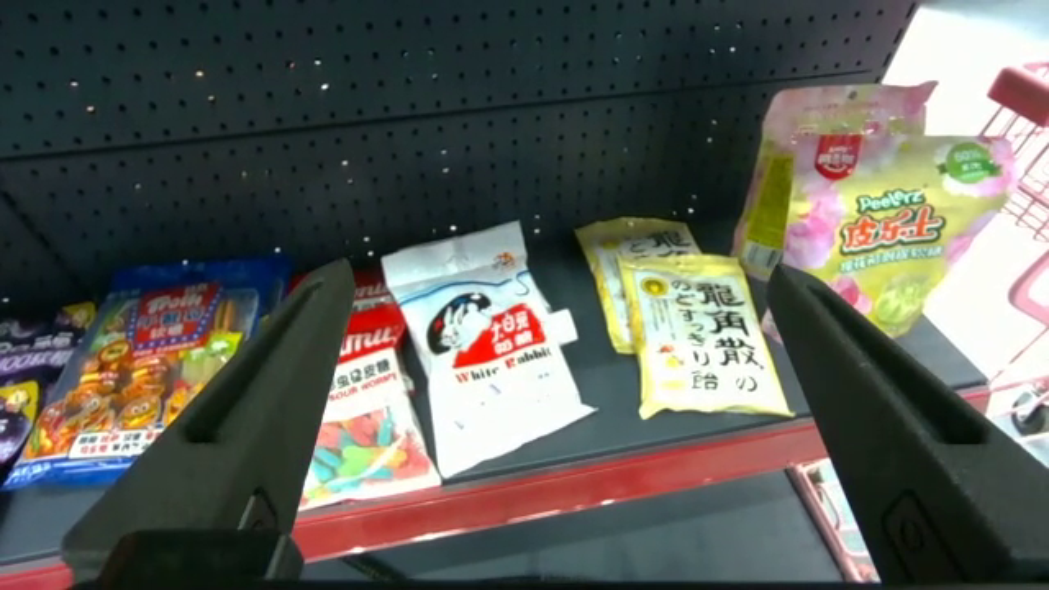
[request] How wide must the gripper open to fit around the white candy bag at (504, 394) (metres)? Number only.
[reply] 0.126
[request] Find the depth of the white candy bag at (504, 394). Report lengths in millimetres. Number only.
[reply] 462
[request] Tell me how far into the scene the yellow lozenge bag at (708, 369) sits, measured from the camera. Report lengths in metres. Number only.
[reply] 0.486
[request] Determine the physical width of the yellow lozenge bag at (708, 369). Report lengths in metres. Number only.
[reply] 0.123
